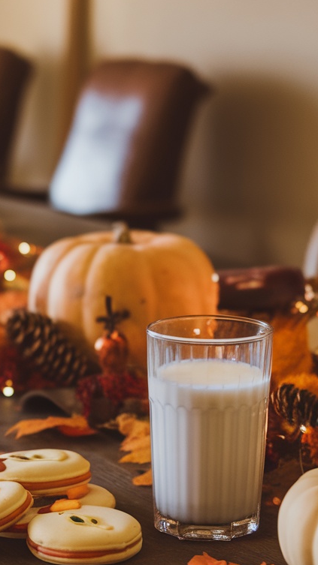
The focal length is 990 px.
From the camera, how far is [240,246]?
341 centimetres

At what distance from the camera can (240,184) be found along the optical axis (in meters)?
3.35

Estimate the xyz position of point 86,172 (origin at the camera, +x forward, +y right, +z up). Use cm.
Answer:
(318, -23, 35)

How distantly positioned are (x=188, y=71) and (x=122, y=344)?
2101mm

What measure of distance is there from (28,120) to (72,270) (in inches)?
129

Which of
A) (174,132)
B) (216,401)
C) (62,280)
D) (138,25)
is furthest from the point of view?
(138,25)

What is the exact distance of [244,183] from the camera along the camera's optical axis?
333 cm

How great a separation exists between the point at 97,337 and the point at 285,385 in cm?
35

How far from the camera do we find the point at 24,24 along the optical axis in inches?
168

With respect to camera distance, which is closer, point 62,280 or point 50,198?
point 62,280

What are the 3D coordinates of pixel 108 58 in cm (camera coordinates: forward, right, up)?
(346, -18, 78)

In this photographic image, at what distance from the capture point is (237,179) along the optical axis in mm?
3356

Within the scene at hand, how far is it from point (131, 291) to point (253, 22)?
2.28 metres

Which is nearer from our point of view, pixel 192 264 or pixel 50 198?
pixel 192 264

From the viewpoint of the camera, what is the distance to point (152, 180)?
302cm

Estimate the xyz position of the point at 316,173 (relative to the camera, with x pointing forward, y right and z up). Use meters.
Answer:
(3.07, 0.49, 0.34)

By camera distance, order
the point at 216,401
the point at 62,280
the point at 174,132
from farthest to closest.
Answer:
the point at 174,132, the point at 62,280, the point at 216,401

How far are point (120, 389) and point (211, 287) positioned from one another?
25 cm

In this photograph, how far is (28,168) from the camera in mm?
4337

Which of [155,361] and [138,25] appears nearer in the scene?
[155,361]

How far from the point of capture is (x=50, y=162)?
4188mm

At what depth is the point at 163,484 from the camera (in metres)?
0.73

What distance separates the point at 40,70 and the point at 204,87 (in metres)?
1.32
